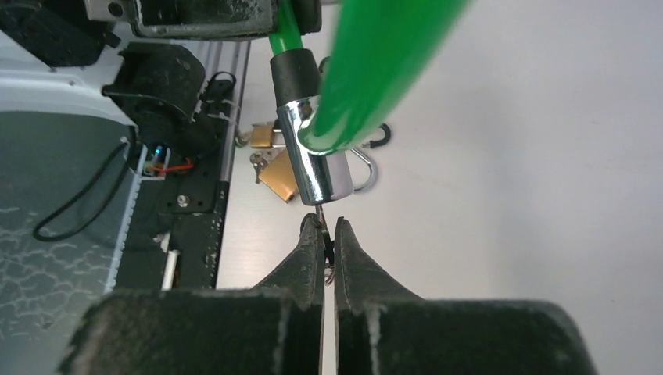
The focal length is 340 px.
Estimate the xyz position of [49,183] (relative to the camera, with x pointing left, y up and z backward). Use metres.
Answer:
(0.384, 0.006, -0.450)

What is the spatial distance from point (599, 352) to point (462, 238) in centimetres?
15.7

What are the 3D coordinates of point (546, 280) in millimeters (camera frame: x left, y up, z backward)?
(-217, -94, -341)

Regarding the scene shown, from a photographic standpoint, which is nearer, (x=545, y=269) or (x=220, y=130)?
(x=545, y=269)

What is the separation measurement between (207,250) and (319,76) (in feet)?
1.06

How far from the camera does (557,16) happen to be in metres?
0.47

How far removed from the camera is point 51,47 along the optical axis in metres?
0.25

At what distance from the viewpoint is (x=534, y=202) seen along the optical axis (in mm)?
373

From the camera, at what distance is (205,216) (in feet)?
1.34

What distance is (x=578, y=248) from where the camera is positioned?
13.76 inches

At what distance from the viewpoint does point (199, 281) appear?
0.38m

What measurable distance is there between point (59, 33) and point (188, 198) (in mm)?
212

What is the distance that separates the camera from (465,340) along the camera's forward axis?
0.103ft

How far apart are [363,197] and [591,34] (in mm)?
389

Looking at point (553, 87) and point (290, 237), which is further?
point (553, 87)

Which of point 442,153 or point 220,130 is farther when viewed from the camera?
point 220,130

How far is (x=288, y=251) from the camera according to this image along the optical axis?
0.38 metres
